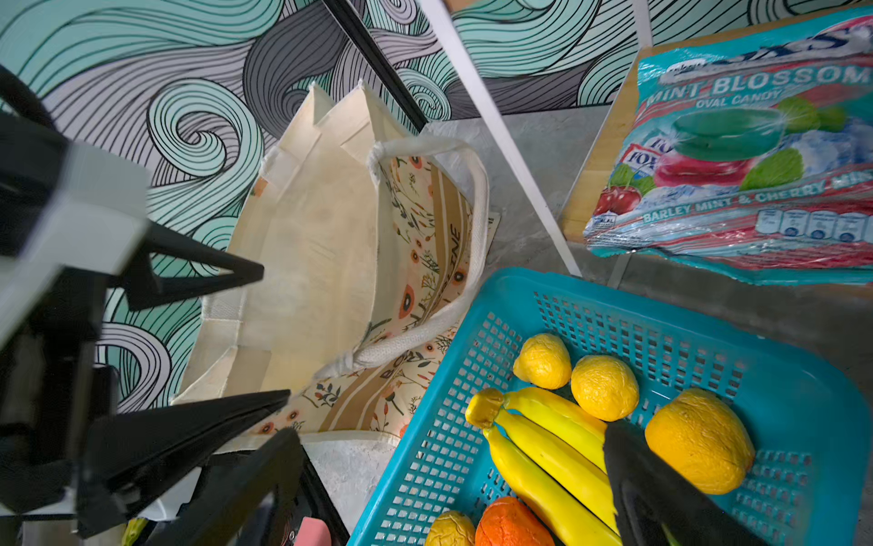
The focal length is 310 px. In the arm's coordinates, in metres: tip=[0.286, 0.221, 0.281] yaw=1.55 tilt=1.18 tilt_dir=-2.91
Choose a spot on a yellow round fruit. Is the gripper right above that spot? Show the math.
Yellow round fruit: pixel (695, 433)
Going straight down, the gripper lands at: (588, 487)
Error right in the picture ≈ 0.084 m
Error up in the picture ≈ 0.026 m
Picture right, in the arm's axes = (cos(yaw), sin(yaw)) = (cos(1.55), sin(1.55)) = (0.021, 1.000)
Picture up, in the arm's axes = (-sin(yaw), cos(yaw)) = (-1.000, 0.021)
Move = error right × picture right + error up × picture up = 0.084 × (0.021, 1.000) + 0.026 × (-1.000, 0.021) = (-0.024, 0.085) m
New position = tip + move = (0.286, 0.221) + (-0.024, 0.085) = (0.262, 0.306) m
Distance to move = √((-0.024)² + 0.085²) = 0.088 m
Lined up (within 0.02 m)? 0.088 ≥ 0.02, so no
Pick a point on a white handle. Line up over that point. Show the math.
White handle: pixel (383, 351)
Going straight down, the gripper lands at: (588, 487)
Error right in the picture ≈ -0.104 m
Error up in the picture ≈ 0.079 m
Picture right, in the arm's axes = (cos(yaw), sin(yaw)) = (cos(1.55), sin(1.55)) = (0.021, 1.000)
Picture up, in the arm's axes = (-sin(yaw), cos(yaw)) = (-1.000, 0.021)
Move = error right × picture right + error up × picture up = -0.104 × (0.021, 1.000) + 0.079 × (-1.000, 0.021) = (-0.081, -0.102) m
New position = tip + move = (0.286, 0.221) + (-0.081, -0.102) = (0.205, 0.119) m
Distance to move = √((-0.081)² + (-0.102)²) = 0.130 m
Lined up before the move (within 0.02 m)? 0.130 ≥ 0.02, so no
